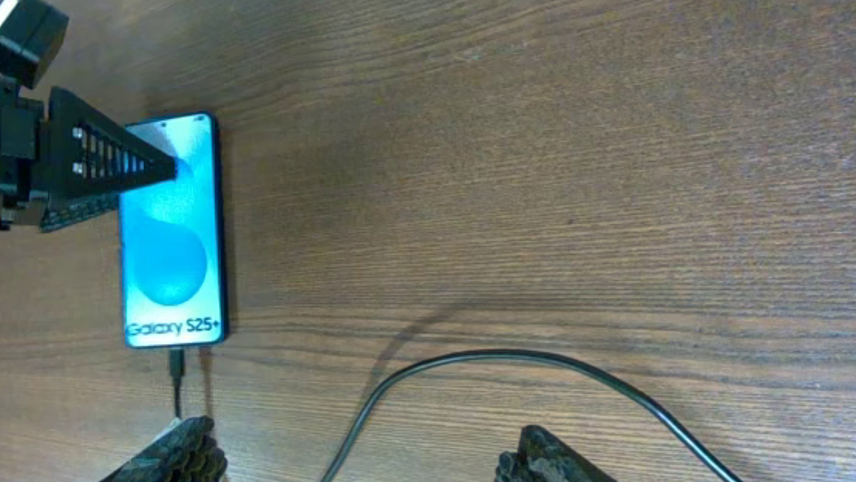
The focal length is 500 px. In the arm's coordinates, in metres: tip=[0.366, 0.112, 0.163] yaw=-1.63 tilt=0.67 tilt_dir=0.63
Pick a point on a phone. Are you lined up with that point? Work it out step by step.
Phone: pixel (175, 312)
Spot straight below the gripper: (527, 355)
Offset right in the image ≈ -0.232 m
Offset up in the image ≈ 0.018 m
Image right, in the arm's axes = (cos(yaw), sin(yaw)) = (cos(-1.63), sin(-1.63)) = (-0.059, -0.998)
Image up, in the arm's axes = (-sin(yaw), cos(yaw)) = (0.998, -0.059)
Move = offset right × image right + offset up × image up = -0.232 × (-0.059, -0.998) + 0.018 × (0.998, -0.059) = (0.032, 0.230) m
Target = tip + move = (0.366, 0.112) + (0.032, 0.230) = (0.398, 0.342) m
Length of the move = √(0.032² + 0.230²) = 0.232 m
Lined up (within 0.02 m)? 0.232 ≥ 0.02, so no
